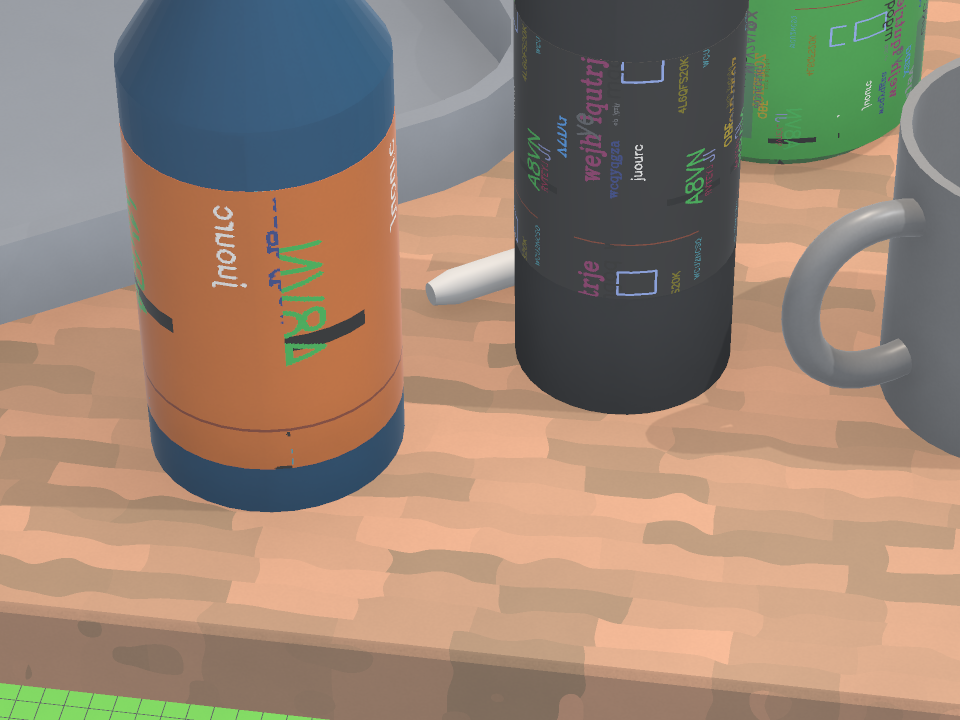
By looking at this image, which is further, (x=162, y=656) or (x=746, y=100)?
(x=746, y=100)

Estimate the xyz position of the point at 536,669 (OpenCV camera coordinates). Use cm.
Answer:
(1.4, 7.7, 79.5)

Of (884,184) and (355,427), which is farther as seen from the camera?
(884,184)

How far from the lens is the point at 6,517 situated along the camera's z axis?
83.7 cm

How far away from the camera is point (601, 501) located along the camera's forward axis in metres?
0.840

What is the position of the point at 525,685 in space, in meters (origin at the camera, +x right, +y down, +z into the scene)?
(0.011, 0.081, 0.799)

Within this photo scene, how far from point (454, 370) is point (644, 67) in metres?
0.125

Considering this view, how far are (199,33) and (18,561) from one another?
0.154 m

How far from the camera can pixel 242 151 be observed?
2.507 feet

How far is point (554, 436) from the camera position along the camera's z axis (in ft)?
2.823

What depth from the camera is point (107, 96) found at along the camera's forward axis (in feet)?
3.217

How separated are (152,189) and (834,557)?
0.652 feet

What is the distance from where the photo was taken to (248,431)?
0.821m

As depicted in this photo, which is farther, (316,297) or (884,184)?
(884,184)

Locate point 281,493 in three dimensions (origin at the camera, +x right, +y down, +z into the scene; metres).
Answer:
(-0.052, 0.035, 0.834)

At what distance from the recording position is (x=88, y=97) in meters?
0.980

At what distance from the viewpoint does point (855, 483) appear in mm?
845

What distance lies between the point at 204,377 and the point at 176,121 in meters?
0.079

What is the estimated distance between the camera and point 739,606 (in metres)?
0.809

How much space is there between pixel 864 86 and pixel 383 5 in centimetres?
16.8

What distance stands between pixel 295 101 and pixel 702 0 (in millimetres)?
106
